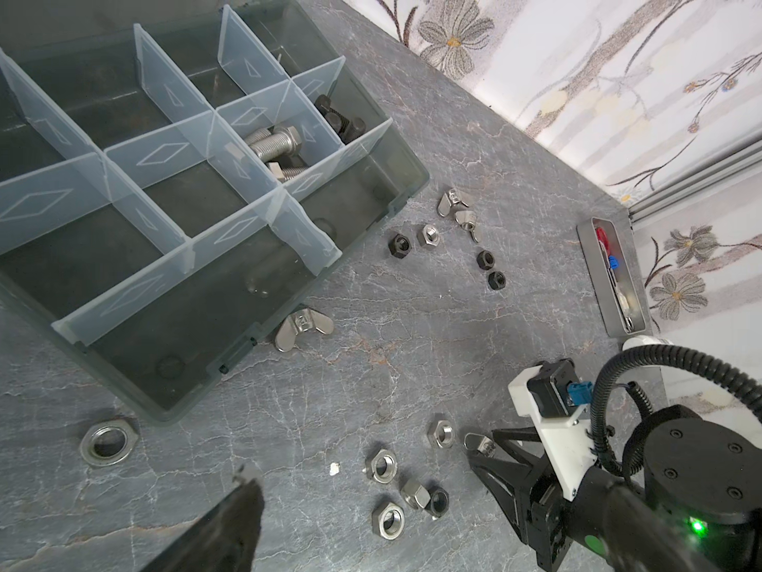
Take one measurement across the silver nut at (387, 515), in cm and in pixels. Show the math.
Actual span ≈ 2.9 cm
Edges: (387, 502), (387, 539)
Span in the image = 539 − 502 = 37 px
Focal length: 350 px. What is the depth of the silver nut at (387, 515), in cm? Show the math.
Depth = focal length × actual span / span in the image = 350 × 2.9 / 37 = 27.4 cm
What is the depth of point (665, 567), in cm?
7.0
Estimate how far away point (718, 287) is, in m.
0.70
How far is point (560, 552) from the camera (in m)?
0.27
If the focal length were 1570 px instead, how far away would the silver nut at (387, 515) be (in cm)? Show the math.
Depth = focal length × actual span / span in the image = 1570 × 2.9 / 37 = 123.1 cm
